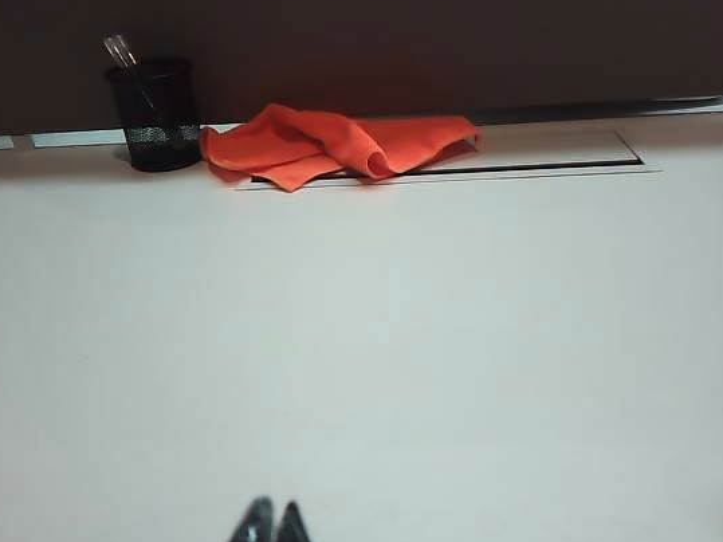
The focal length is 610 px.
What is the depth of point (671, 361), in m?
0.336
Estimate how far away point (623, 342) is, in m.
0.353
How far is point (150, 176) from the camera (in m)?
0.646
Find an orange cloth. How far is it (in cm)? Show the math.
Location: (331, 142)
Opposite edges: (200, 142), (446, 158)
Apparent size = sqrt((446 - 200)**2 + (158 - 142)**2) = 247 px
Real size ~ 26.4 cm
Distance = focal length * real size / apparent size = 610 * 26.4 / 247 = 65.2 cm
